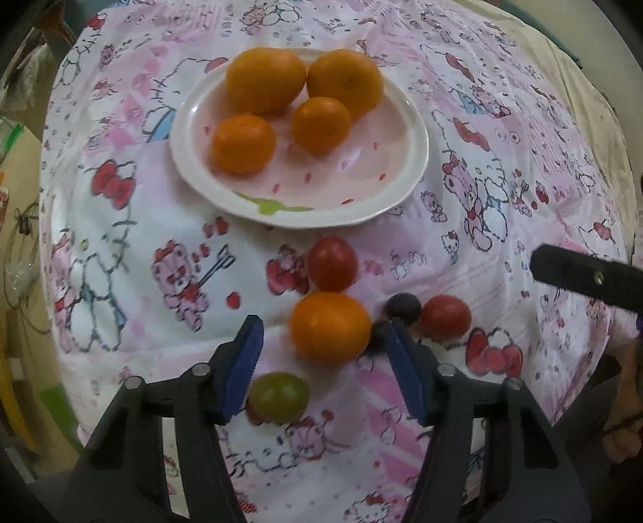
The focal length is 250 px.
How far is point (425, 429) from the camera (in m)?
0.125
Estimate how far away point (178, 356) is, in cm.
12.0
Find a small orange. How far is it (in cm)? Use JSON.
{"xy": [244, 140], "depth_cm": 13.8}
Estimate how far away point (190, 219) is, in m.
0.135
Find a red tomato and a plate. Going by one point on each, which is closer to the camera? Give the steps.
Red tomato: at (331, 260), depth ≈ 13.7 cm
Plate: at (353, 184), depth ≈ 17.5 cm
Comparison: 13.7 < 17.5
Closer to the camera: red tomato
